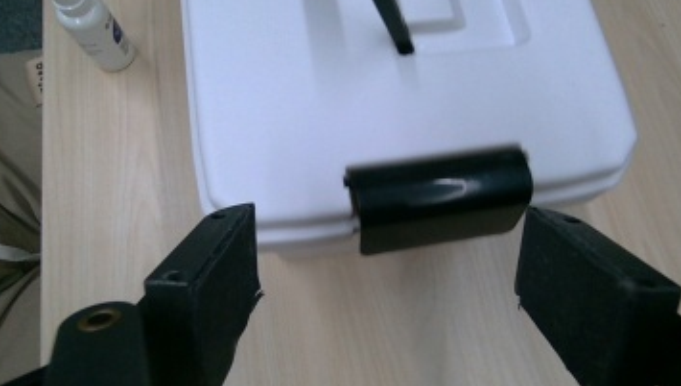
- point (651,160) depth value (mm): 323
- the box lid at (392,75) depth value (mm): 169
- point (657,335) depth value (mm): 66
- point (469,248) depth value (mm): 297
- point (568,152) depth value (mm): 164
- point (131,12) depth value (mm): 340
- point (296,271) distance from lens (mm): 288
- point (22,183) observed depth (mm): 392
